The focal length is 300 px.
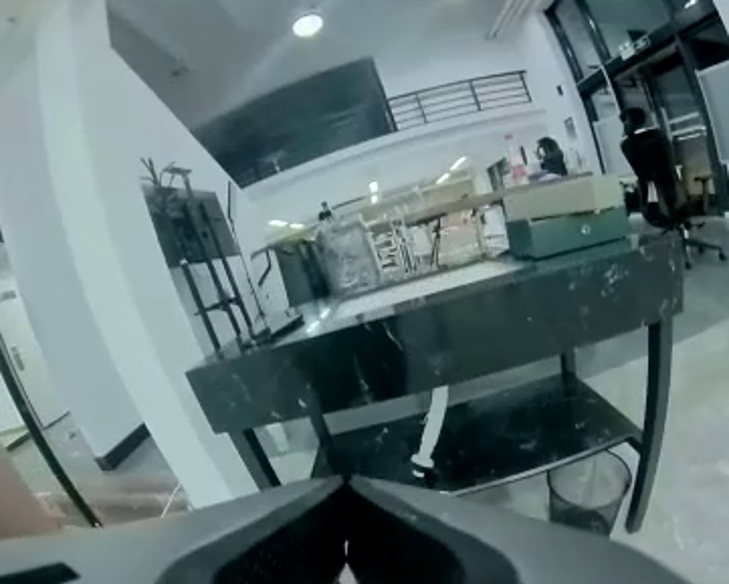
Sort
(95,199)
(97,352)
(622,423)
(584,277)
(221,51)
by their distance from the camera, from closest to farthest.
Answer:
(584,277) < (622,423) < (95,199) < (97,352) < (221,51)

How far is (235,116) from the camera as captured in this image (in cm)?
541.8

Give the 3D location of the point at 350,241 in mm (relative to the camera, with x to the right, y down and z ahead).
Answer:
(-152, -550, 3297)

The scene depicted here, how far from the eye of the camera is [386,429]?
40.44 inches

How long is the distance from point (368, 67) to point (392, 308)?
258.76 inches

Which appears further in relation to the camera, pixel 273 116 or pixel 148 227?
pixel 273 116

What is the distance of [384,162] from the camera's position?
579.6cm

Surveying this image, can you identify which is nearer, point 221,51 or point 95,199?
point 95,199

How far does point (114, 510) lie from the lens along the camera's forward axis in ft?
3.303

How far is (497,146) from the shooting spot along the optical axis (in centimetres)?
569.0

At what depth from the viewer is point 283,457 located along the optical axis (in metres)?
1.109

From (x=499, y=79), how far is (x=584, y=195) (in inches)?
267.88

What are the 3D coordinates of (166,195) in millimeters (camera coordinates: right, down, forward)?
(-1495, -770, 2043)

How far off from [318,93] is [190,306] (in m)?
5.168

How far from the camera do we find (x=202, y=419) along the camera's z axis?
1.017m

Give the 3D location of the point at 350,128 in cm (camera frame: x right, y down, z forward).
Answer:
(-25.7, -319.7, 563.4)

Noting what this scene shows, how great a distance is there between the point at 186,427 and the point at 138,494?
0.596 meters

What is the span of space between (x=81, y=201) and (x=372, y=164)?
5567mm

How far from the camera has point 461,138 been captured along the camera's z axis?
5695mm

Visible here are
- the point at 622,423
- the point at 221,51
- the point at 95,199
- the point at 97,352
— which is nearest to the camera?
the point at 622,423

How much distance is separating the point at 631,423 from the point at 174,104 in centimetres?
742.2

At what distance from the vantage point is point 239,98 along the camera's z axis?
528.0 centimetres

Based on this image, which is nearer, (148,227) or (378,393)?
(378,393)
